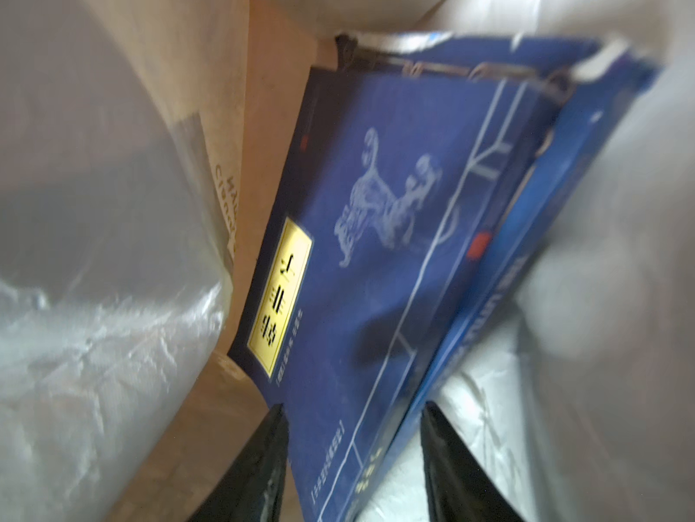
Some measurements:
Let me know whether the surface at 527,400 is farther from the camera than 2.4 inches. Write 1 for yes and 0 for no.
1
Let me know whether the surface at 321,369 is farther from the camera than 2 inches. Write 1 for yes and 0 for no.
1
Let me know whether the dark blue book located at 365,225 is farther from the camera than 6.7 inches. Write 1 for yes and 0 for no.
0
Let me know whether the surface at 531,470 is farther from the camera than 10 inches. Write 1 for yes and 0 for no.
0
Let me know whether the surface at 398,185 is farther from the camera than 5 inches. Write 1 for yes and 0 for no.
0
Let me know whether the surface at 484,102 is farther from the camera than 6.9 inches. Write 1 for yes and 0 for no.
0
